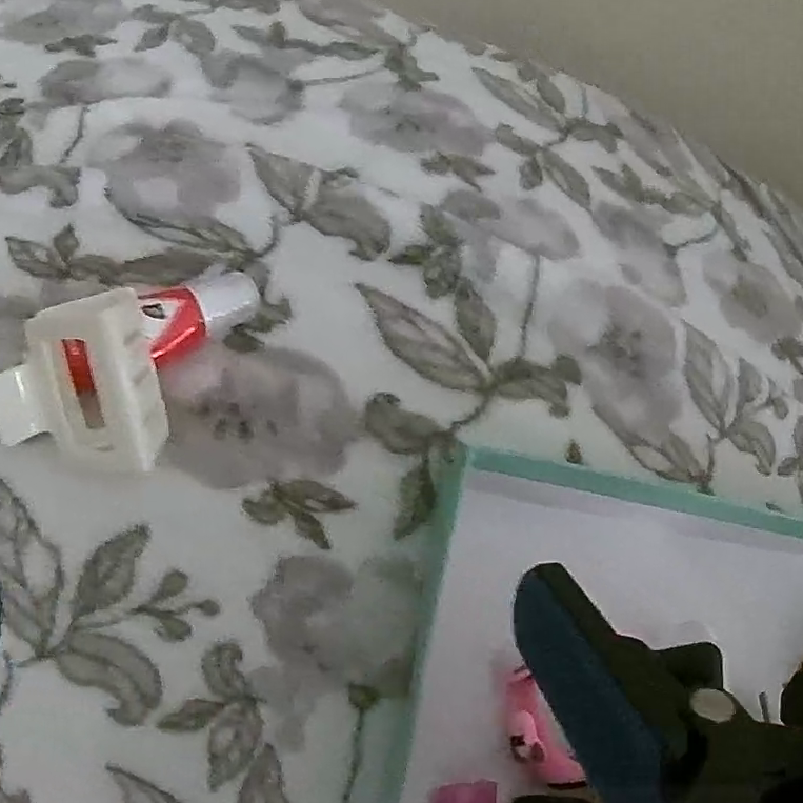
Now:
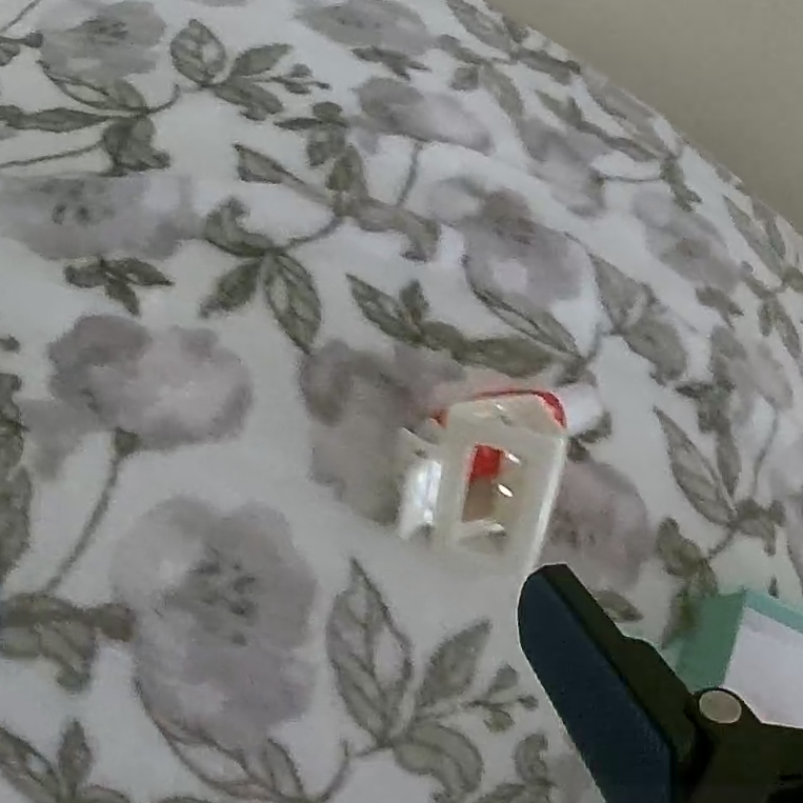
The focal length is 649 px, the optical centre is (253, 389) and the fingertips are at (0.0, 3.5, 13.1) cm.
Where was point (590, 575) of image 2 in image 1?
[272, 464]
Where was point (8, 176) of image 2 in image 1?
out of view
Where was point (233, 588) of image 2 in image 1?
out of view
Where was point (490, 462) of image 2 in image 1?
[80, 356]
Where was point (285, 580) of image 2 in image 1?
out of view
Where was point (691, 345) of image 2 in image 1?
[393, 211]
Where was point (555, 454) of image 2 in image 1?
[109, 328]
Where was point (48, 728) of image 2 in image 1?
out of view
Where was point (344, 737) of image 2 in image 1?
[5, 647]
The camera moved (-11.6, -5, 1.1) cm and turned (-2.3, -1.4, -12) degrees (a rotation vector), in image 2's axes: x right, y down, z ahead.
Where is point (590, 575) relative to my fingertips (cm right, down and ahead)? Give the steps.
Match in image 1: (272, 464)
Lens distortion: too large to triangulate
Depth by eye ~ 20.6 cm
Right of the camera ~ 12.3 cm
Down from the camera ~ 6.8 cm
Offset = (right, down, depth) - fingertips = (12.3, 6.8, 20.6) - (0.0, 3.5, 13.1) = (12.3, 3.3, 7.5) cm
Would the fingertips close on that exact spot? no
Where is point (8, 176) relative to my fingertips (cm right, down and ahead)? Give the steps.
Match in image 1: out of view, so can't triangulate
Depth by eye ~ 21.7 cm
Right of the camera ~ -9.0 cm
Down from the camera ~ -7.8 cm
Offset = (right, down, depth) - fingertips = (-9.0, -7.8, 21.7) - (0.0, 3.5, 13.1) = (-9.0, -11.3, 8.6) cm
Would the fingertips close on that exact spot? no
